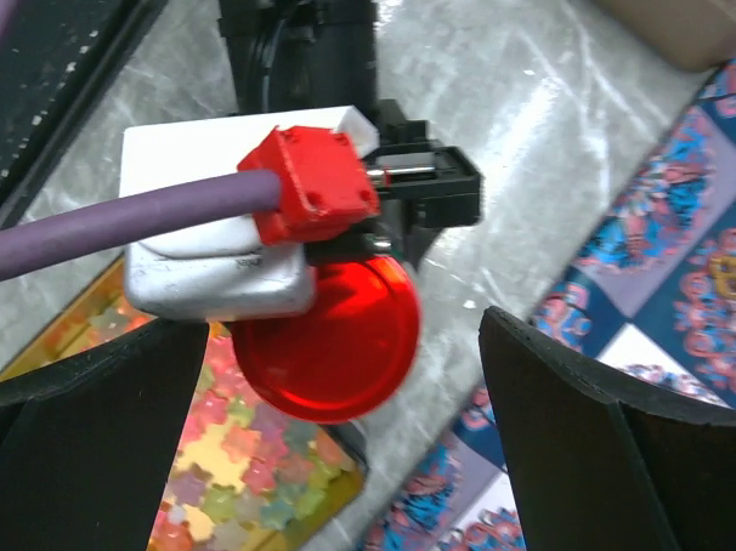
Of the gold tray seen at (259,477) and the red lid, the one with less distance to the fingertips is the red lid.
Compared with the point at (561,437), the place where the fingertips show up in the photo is higher.
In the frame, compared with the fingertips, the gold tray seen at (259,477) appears lower.
